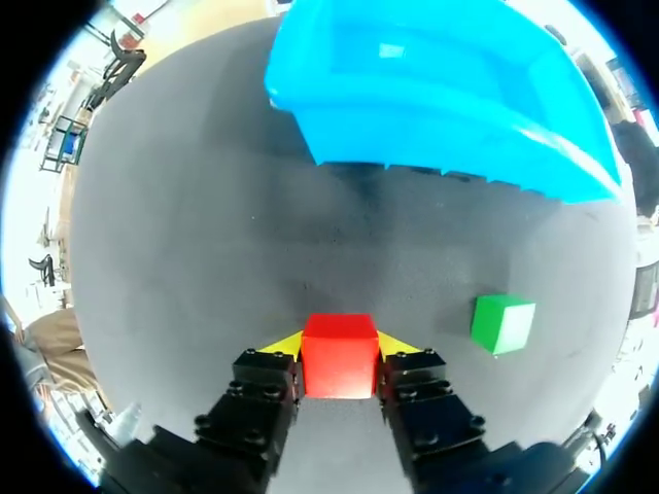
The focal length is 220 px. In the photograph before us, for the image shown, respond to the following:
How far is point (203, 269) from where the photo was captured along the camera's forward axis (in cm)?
11.9

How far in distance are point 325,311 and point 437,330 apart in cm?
6.9

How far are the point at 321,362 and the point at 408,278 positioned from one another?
0.212 feet

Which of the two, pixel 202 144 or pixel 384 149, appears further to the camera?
pixel 202 144

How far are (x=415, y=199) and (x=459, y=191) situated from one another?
30 millimetres

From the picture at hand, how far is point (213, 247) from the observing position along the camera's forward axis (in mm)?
118

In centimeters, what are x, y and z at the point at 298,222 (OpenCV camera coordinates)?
(-2.2, -1.6, 11.6)

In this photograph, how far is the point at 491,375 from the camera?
0.12 m

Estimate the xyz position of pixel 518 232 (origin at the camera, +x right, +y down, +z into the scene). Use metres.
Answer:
(0.123, -0.014, 0.111)

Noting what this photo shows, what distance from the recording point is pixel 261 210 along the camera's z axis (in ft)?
0.38

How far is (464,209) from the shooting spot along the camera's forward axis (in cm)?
11.2

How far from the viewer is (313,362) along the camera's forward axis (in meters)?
0.08

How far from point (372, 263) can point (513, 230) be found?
0.10 metres

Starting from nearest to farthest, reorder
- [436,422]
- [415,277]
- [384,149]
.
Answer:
[436,422], [384,149], [415,277]

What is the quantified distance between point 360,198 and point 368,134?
1.69 inches

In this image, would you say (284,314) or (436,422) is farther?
(284,314)

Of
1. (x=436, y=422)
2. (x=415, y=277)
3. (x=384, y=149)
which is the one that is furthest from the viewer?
(x=415, y=277)

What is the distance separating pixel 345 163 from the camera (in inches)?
4.46

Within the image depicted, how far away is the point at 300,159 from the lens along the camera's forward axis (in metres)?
0.11

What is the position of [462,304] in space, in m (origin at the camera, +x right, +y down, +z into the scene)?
(0.076, 0.032, 0.115)

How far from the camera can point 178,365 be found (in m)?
0.12

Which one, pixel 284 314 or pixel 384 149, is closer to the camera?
pixel 384 149

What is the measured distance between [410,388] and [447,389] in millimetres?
15
